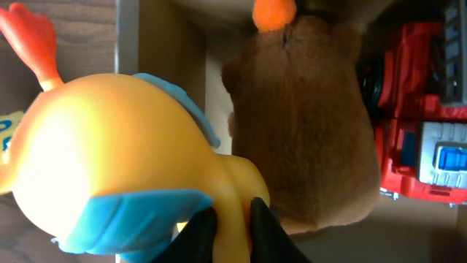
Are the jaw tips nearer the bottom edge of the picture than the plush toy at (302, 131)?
yes
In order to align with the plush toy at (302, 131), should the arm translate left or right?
right
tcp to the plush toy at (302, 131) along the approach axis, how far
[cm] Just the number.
3.0
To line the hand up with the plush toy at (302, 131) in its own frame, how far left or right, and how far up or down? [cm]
right by 3.4, then up by 2.4
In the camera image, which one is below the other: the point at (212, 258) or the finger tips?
the point at (212, 258)
